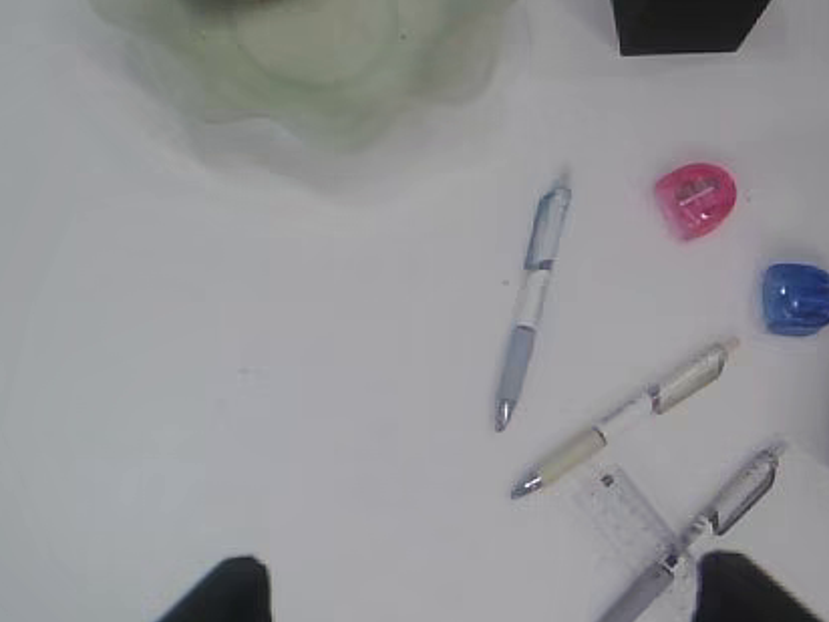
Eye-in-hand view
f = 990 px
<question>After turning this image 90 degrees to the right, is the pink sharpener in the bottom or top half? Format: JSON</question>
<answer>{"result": "bottom"}</answer>
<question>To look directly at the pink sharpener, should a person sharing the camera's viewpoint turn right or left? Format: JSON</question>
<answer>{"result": "right"}</answer>
